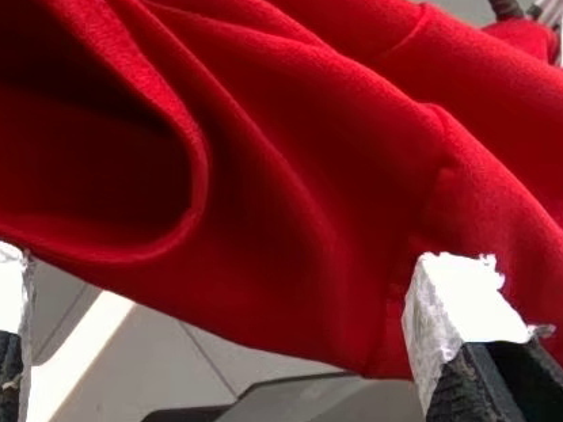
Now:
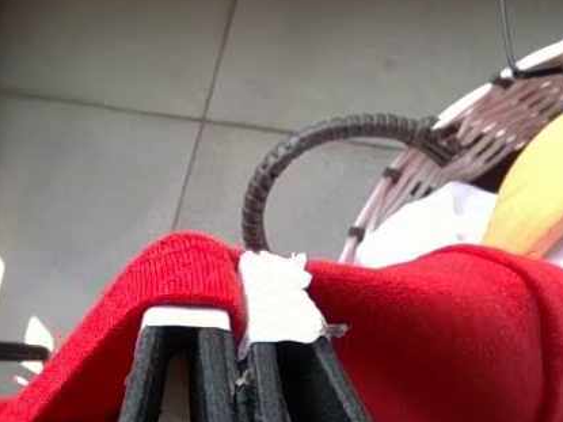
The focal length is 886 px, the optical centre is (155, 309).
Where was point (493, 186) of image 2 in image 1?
out of view
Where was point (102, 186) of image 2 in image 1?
out of view
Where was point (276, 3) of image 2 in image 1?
out of view
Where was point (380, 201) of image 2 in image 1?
out of view
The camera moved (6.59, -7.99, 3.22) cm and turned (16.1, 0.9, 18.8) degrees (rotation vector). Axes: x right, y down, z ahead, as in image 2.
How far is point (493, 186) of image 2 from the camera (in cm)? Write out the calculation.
Same point in image 1: out of view, so can't triangulate
Depth ≈ 50.7 cm
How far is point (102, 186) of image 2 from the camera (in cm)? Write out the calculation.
Same point in image 1: out of view, so can't triangulate
Depth ≈ 128.4 cm
